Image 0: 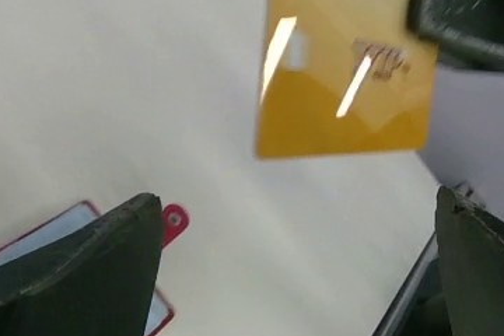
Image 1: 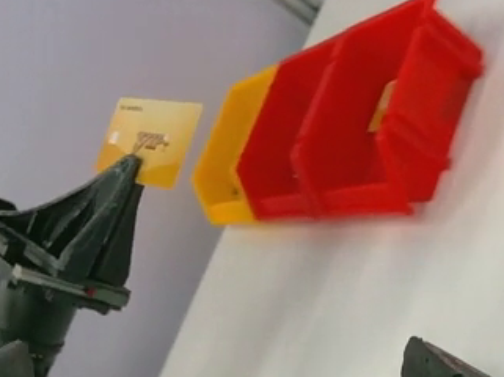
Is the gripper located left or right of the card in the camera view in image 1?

Right.

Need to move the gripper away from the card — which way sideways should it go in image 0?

Left.

